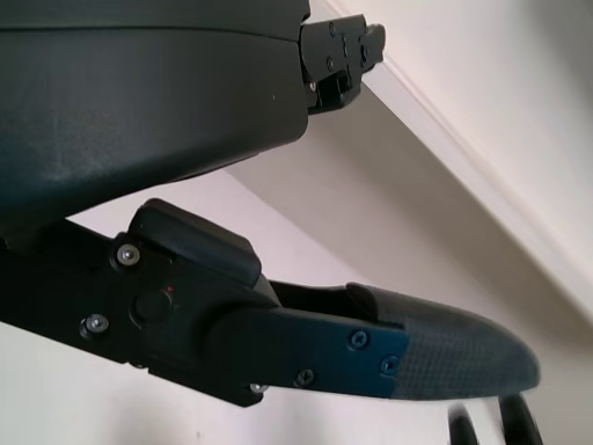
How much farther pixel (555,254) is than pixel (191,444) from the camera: 41 cm.
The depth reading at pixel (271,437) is 43 cm.
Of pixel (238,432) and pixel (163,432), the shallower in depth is pixel (163,432).
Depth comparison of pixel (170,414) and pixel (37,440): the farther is pixel (170,414).
